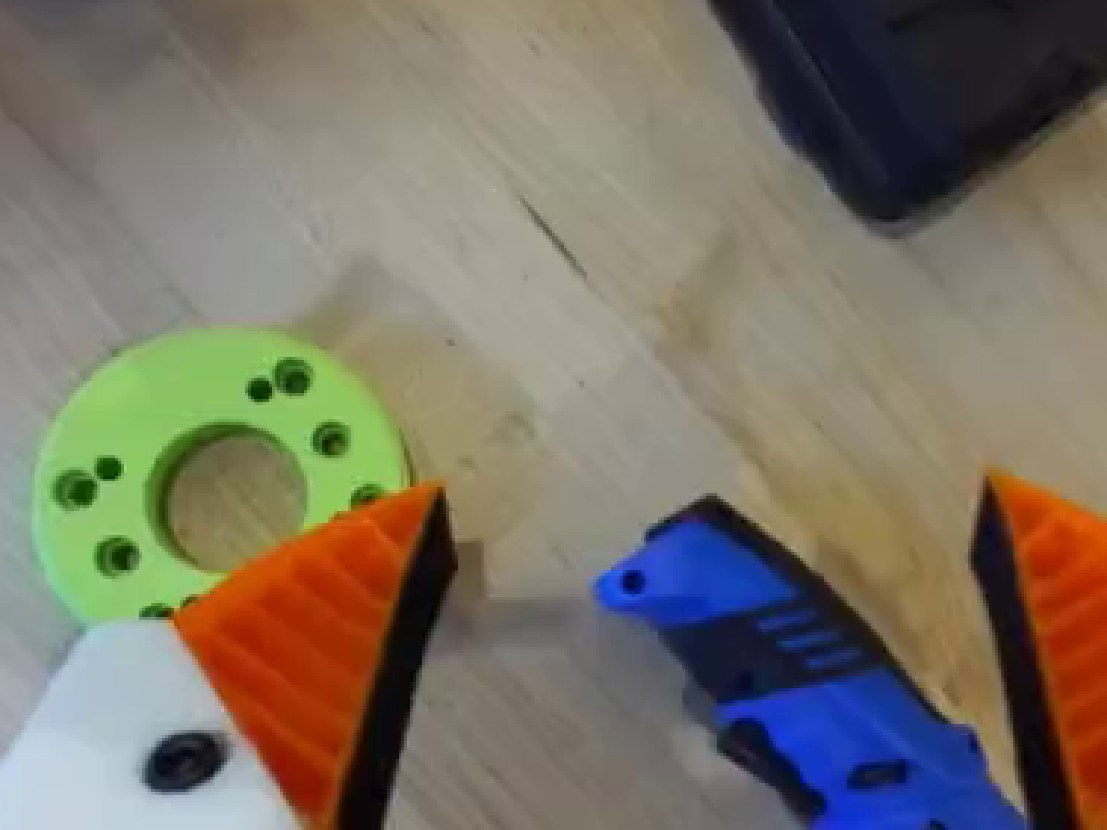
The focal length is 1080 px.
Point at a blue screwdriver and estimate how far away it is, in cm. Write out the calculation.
Location: (845, 736)
Edge pixels: (806, 824), (928, 703)
Span in the image = sqrt((928 - 806)^2 + (824 - 703)^2) = 172 px
Physical span: about 4.6 cm
Distance from the camera = focal length * physical span / span in the image = 1080 * 4.6 / 172 = 28.9 cm
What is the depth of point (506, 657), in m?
0.304
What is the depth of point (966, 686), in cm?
33.9
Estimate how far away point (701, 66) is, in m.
0.340
